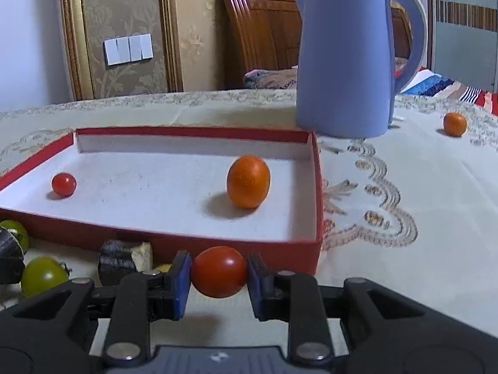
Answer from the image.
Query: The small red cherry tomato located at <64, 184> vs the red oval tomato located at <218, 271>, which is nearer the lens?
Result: the red oval tomato
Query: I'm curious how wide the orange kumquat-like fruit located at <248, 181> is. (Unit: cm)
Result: ~3.7 cm
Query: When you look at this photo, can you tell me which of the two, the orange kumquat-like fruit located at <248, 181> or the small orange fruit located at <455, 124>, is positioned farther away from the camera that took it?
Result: the small orange fruit
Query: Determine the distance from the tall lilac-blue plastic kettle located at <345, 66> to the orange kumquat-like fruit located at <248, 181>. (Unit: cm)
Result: ~25.2 cm
